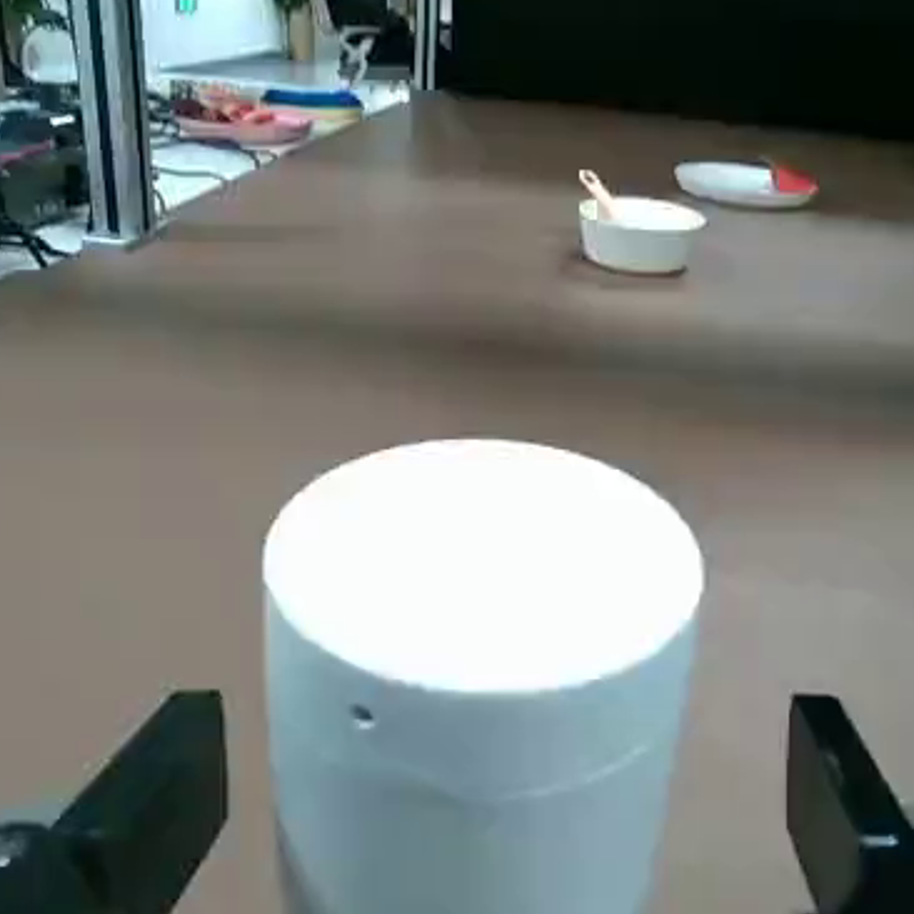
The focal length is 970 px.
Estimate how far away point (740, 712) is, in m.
0.359
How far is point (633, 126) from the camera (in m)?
1.729
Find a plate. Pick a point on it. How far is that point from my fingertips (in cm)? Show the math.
Where the fingertips would meet: pixel (512, 707), depth: about 15.6 cm
Plate: pixel (717, 181), depth: about 124.2 cm
Forward = object depth - fingertip depth = 124.2 - 15.6 = 108.6 cm
Right of the fingertips: about 20.6 cm
Down from the fingertips: about -32.3 cm
Straight-line distance = sqrt(forward^2 + right^2 + down^2) = sqrt(108.6^2 + 20.6^2 + (-32.3)^2) = 115.2 cm
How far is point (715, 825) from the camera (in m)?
0.309
